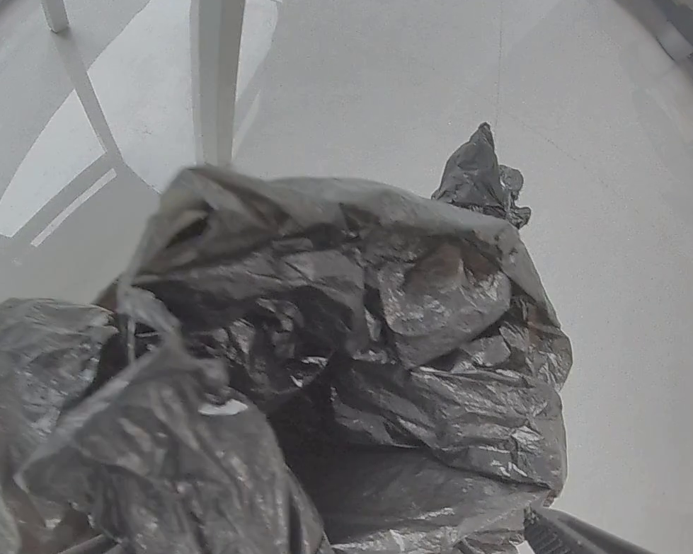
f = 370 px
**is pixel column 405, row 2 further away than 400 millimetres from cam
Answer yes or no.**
Yes.

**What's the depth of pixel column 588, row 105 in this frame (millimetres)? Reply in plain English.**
The z-distance from the camera to pixel column 588, row 105 is 760 millimetres.

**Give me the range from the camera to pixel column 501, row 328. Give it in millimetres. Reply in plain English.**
In this image, the depth of pixel column 501, row 328 is roughly 173 millimetres.

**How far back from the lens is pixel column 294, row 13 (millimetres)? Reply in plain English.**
Pixel column 294, row 13 lies at roughly 552 millimetres from the camera.

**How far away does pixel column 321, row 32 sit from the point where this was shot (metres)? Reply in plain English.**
Pixel column 321, row 32 is at a depth of 0.552 metres.

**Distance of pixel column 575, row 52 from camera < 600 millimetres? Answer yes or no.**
No.

